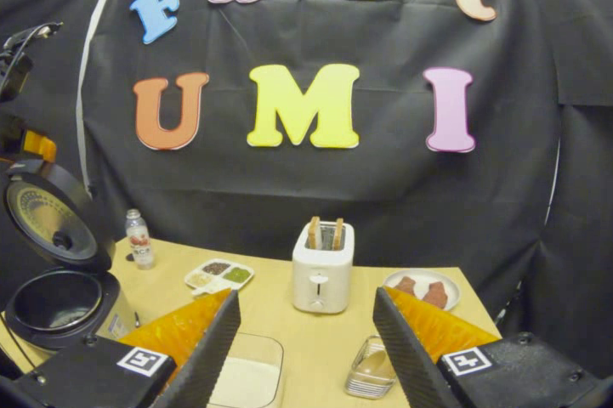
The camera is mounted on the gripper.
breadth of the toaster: 11.6 cm
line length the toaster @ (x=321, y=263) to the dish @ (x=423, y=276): 34.4 cm
